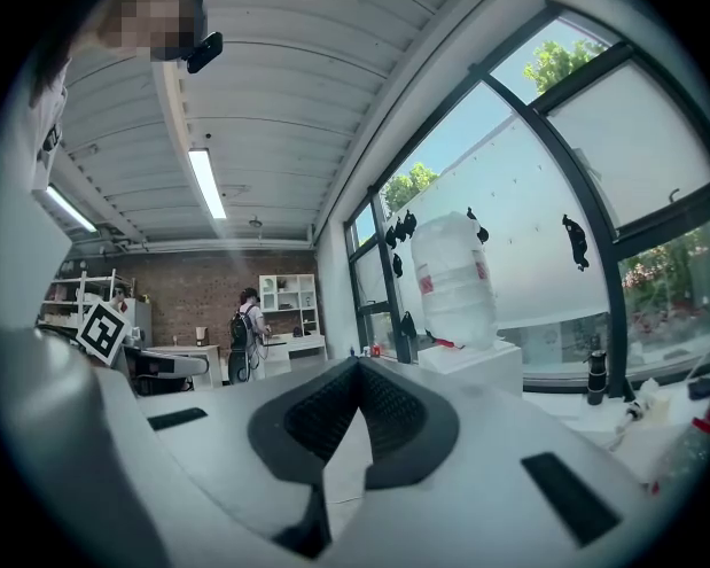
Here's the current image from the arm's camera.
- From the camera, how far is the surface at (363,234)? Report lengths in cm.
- It's about 258.0 cm away.
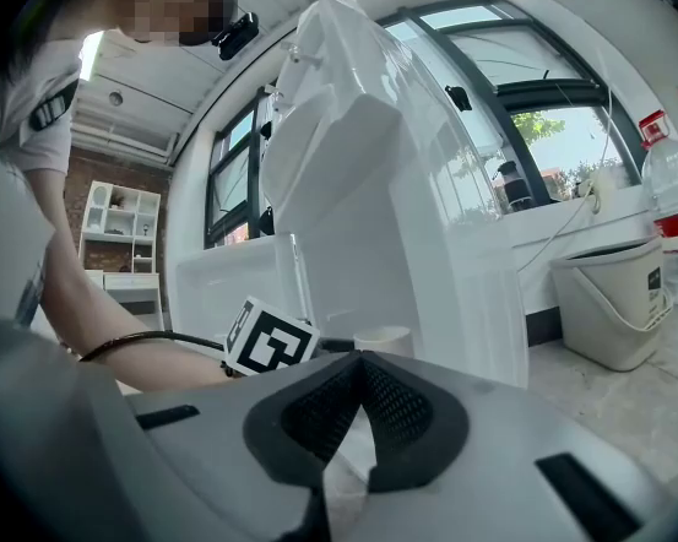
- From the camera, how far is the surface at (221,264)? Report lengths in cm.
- It's about 38.2 cm away.
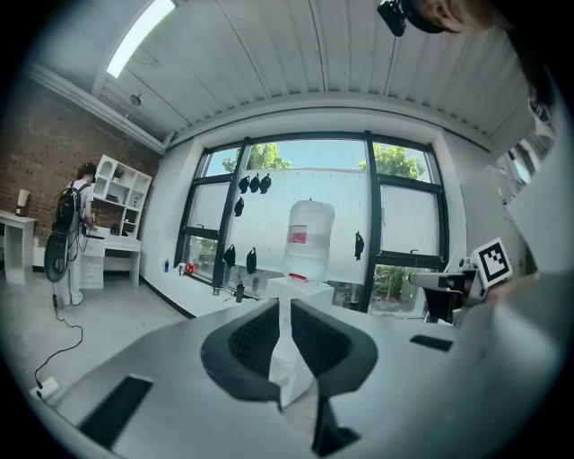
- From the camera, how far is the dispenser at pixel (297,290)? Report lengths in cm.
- It's about 61.4 cm away.
